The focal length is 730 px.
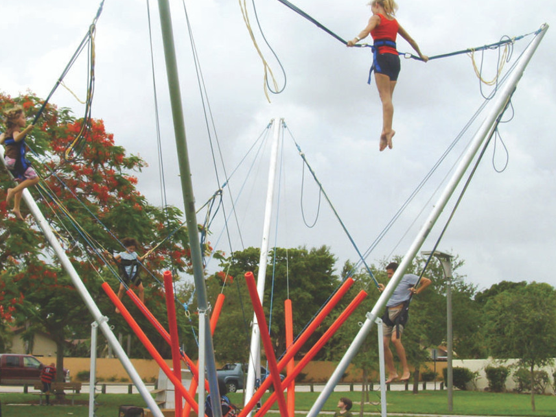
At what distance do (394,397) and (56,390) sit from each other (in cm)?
1361

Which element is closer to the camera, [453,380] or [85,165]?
[85,165]

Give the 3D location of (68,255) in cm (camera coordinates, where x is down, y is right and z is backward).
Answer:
(111, -501, -1726)

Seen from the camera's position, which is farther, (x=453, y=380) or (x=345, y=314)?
(x=453, y=380)

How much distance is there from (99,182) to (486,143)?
10.8m

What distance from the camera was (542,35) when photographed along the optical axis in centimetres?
901

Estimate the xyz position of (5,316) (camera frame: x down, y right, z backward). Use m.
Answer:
(2.38, -6.00, -15.80)

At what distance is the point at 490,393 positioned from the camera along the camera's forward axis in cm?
3470

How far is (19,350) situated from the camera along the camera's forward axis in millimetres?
56228

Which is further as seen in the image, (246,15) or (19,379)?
(19,379)

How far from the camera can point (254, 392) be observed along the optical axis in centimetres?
1051

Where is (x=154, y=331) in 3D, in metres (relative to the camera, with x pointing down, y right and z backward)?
(6.28, -6.30, -36.87)

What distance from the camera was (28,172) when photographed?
328 inches

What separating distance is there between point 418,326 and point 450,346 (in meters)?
2.11

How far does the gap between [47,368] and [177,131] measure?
2248 centimetres

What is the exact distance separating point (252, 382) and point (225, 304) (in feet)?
81.8

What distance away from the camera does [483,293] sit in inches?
2658

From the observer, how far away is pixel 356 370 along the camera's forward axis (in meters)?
22.3

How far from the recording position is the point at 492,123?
8831 mm

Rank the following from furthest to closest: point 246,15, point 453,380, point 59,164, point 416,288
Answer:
point 453,380
point 59,164
point 416,288
point 246,15

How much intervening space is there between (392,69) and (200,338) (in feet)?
11.9

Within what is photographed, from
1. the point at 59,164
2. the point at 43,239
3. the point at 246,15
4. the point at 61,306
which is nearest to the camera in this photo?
the point at 246,15

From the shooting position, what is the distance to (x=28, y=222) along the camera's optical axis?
1619 centimetres
